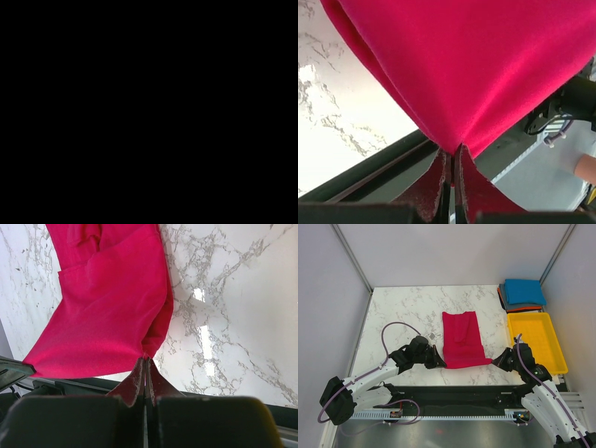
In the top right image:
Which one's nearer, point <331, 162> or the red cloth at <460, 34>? the red cloth at <460, 34>
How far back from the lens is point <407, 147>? roughly 11.1 inches
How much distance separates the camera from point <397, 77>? roughly 5.7 inches
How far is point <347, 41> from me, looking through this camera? roughly 7.1 inches
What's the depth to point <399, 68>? roughly 5.7 inches
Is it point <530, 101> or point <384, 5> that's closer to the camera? point <384, 5>
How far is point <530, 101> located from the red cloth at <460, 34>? roughly 2.3 inches
